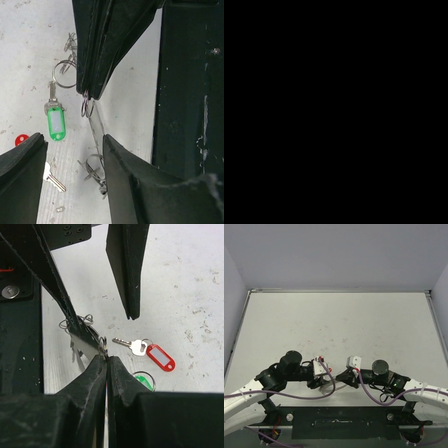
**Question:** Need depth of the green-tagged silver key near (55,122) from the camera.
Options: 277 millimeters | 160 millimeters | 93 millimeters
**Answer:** 277 millimeters

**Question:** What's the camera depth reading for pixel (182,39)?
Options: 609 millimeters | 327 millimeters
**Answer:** 327 millimeters

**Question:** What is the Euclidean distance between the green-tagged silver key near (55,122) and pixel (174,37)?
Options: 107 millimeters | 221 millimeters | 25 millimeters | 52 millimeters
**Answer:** 221 millimeters

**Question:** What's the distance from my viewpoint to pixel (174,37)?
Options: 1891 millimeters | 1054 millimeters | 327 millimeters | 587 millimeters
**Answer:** 327 millimeters

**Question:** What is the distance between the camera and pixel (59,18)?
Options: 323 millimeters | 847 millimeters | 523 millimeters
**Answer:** 323 millimeters

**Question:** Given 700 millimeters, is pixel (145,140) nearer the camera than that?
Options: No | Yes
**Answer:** Yes

